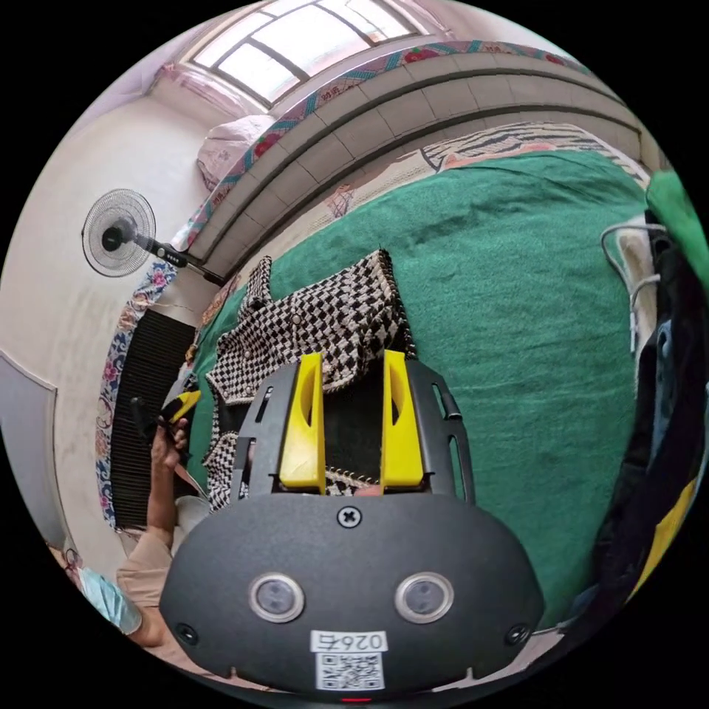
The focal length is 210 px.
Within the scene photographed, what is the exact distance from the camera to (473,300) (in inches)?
10.28

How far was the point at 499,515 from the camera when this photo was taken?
6.52 inches

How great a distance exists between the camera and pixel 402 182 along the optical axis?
44.9cm

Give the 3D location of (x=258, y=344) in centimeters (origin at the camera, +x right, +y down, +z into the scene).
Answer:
(-28.0, -4.1, 54.2)

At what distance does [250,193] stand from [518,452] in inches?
64.95

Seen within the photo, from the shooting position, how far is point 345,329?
0.339m

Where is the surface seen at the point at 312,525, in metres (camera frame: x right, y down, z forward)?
(-0.012, 0.042, 0.042)

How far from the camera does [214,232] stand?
46.03 inches

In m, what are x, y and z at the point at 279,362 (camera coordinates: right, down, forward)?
(-0.178, 0.007, 0.451)

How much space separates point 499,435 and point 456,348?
0.405ft

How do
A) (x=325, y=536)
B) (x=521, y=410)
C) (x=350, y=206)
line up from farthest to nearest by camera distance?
(x=350, y=206) > (x=521, y=410) > (x=325, y=536)

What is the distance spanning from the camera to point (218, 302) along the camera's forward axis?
103.0cm

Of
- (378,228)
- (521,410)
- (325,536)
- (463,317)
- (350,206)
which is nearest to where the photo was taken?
(325,536)

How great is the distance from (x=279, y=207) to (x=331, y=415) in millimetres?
1421

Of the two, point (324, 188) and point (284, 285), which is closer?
point (284, 285)

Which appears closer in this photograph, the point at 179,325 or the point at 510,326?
the point at 510,326

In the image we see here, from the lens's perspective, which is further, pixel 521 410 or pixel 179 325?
pixel 179 325

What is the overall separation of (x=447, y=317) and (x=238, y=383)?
57.4 cm

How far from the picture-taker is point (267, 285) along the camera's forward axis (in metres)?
0.616

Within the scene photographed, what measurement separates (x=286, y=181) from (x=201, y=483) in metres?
1.627

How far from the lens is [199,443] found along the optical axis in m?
0.717

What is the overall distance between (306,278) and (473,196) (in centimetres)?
43.4

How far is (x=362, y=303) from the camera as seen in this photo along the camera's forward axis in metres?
0.335
